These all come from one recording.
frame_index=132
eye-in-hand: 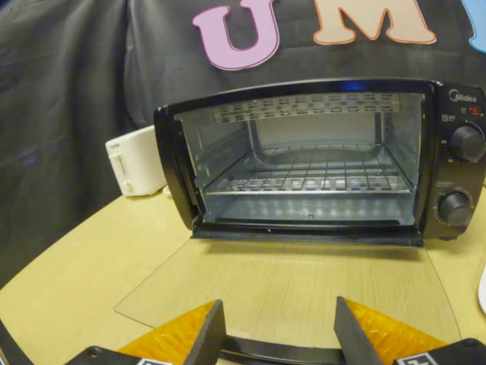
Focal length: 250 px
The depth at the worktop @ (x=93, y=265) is 317 millimetres.
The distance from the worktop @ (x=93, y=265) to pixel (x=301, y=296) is 311 millimetres.
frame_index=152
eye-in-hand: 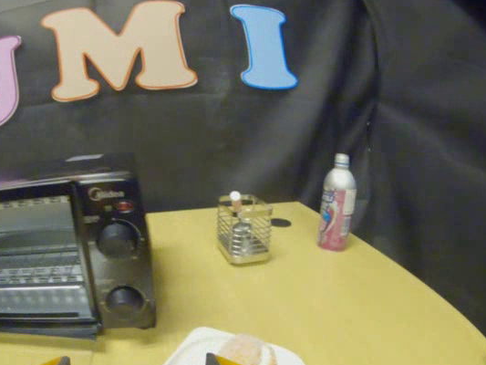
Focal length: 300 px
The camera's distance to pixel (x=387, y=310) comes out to 340 millimetres.
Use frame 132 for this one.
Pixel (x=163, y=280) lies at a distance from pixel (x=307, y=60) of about 678 millimetres.
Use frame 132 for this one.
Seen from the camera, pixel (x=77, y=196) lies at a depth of 754 millimetres.
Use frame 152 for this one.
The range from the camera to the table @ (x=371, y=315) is 328 millimetres.
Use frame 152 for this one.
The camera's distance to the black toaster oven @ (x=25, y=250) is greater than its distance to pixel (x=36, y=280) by 96 millimetres.
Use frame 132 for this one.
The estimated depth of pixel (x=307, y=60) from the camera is 608 millimetres.
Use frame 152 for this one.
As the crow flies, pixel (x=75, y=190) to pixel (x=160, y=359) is 201 millimetres.
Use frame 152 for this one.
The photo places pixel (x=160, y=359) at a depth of 232 millimetres.
